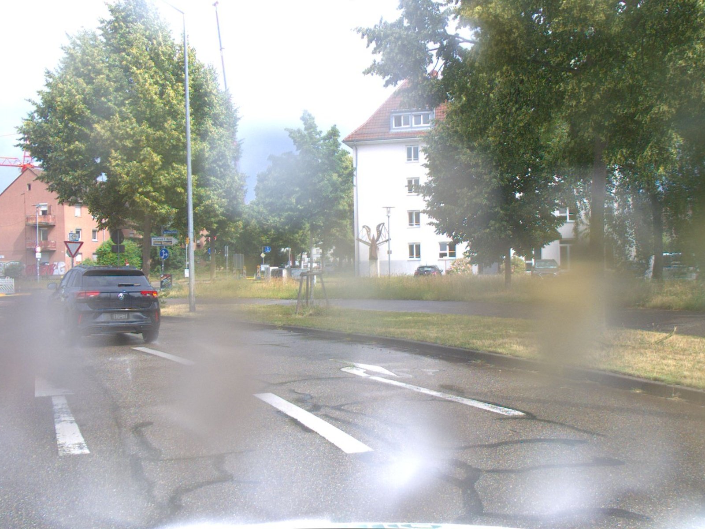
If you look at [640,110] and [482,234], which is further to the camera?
[482,234]

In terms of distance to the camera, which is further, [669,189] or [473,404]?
[669,189]

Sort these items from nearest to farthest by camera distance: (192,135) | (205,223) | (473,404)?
(473,404)
(205,223)
(192,135)

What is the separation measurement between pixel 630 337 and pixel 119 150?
18873 millimetres

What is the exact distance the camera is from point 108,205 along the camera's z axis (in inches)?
1195

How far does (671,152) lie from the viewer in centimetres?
1082

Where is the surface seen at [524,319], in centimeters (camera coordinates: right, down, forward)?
(418, 127, 1731)

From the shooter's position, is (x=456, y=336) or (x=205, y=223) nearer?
(x=456, y=336)

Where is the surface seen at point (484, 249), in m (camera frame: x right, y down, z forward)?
(4.85, -0.54, 26.27)

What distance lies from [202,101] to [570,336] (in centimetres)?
1884

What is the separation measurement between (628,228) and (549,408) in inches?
889

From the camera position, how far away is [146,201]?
24.2m

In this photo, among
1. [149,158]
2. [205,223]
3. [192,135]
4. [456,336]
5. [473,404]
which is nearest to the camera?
[473,404]

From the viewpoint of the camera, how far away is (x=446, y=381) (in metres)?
9.48

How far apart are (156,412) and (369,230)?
173ft

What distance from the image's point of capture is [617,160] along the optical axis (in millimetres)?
10946

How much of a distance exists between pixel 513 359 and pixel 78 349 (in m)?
8.02

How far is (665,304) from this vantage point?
18997mm

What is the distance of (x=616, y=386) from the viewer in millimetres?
8894

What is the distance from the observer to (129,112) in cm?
2399

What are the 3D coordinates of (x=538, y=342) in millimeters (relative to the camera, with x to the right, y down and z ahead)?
(3182, 1279, 12210)

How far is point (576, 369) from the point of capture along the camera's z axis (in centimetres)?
986

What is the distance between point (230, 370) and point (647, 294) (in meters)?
13.5
